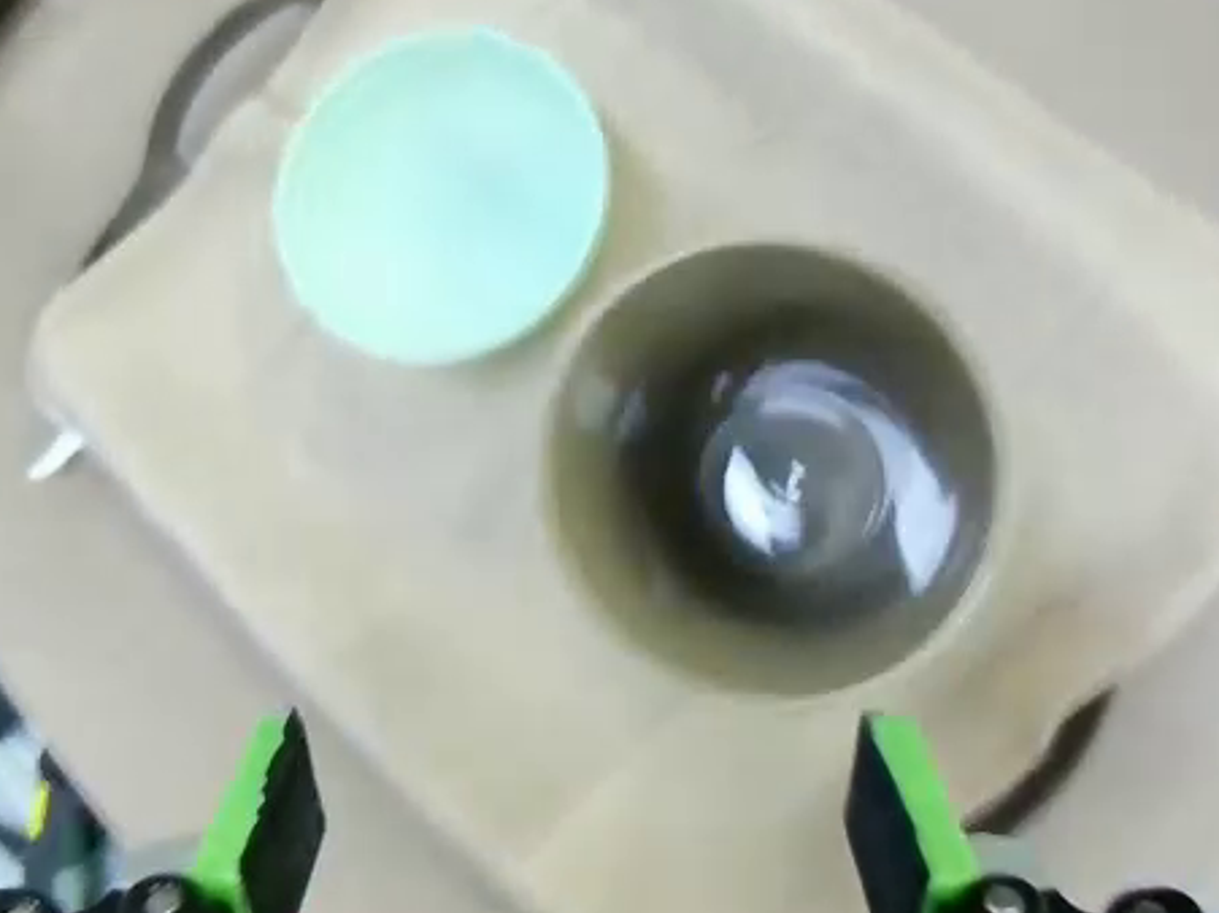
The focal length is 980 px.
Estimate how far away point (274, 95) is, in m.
0.368
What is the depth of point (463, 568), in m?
0.347
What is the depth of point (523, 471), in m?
0.344
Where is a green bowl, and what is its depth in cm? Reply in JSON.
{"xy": [444, 193], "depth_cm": 30.6}
